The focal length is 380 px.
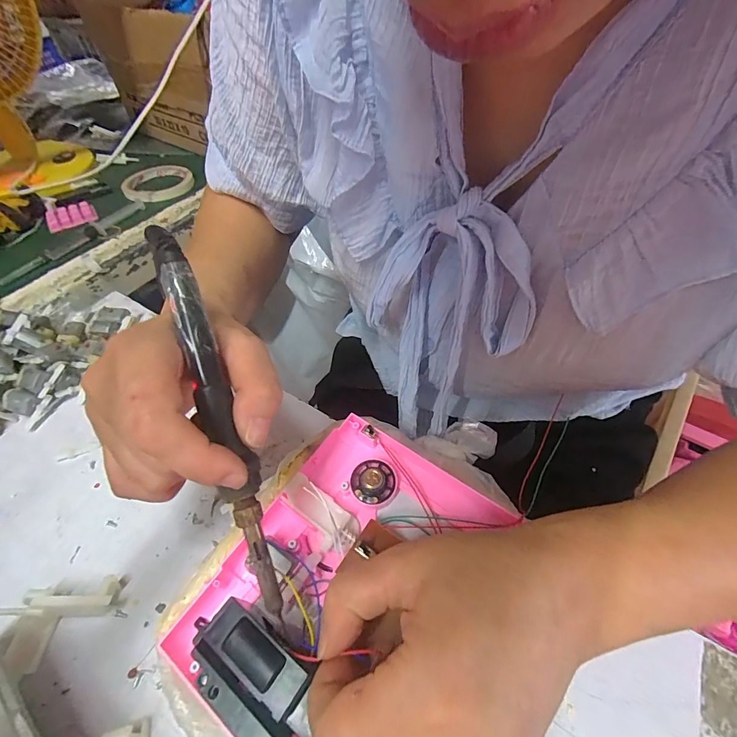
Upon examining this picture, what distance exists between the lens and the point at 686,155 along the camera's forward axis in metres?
0.15

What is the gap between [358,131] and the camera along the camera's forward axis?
0.20 meters

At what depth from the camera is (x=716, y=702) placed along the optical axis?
0.665 feet

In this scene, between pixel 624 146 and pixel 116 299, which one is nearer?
pixel 624 146

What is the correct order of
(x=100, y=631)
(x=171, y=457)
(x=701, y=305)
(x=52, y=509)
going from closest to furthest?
(x=171, y=457), (x=701, y=305), (x=100, y=631), (x=52, y=509)

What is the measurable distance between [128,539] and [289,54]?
0.32 m

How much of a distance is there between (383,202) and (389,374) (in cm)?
17.8

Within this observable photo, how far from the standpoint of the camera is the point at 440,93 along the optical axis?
0.18m

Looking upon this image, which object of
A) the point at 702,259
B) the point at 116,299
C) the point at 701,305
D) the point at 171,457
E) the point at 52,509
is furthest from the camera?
the point at 116,299

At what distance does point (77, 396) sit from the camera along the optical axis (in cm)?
33.2

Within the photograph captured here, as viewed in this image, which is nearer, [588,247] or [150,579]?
[588,247]

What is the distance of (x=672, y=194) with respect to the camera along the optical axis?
0.16 meters

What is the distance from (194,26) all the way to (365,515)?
0.59m

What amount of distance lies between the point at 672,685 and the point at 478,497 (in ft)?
0.46

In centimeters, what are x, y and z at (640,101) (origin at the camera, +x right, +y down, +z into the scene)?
(10.5, -10.4, 14.7)

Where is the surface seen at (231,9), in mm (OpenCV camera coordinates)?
(-85, -223, 235)

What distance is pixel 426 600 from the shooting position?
145 mm

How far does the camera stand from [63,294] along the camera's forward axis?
40.7 cm

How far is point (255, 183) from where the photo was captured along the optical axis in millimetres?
304

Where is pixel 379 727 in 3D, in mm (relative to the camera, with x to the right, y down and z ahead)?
(4, 114, 121)

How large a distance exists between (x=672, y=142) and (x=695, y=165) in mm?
15

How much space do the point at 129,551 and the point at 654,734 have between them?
1.063ft

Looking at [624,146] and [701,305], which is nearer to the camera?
[624,146]
